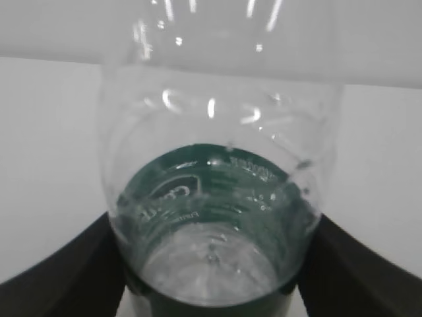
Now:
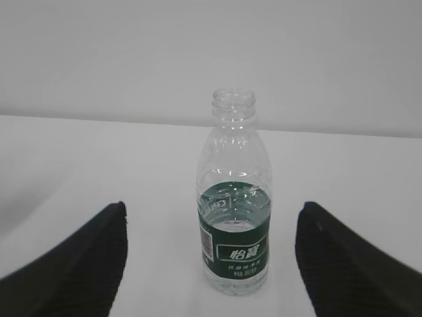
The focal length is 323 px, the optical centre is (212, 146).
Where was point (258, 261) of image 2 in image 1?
out of view
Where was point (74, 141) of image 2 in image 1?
out of view
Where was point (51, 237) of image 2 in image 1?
out of view
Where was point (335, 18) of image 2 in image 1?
out of view
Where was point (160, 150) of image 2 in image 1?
[66, 101]
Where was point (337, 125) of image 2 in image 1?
[338, 70]
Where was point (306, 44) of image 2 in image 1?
out of view
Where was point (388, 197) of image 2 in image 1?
out of view
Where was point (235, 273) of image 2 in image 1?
out of view
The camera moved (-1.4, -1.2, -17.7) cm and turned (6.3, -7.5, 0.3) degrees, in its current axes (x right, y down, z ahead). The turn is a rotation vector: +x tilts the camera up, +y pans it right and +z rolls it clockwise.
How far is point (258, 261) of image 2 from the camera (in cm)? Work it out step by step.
In image 1: out of view, so can't triangulate
Depth by eye ≈ 26.0 cm
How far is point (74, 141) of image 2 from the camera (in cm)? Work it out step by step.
In image 1: out of view, so can't triangulate
Depth by eye ≈ 52.2 cm
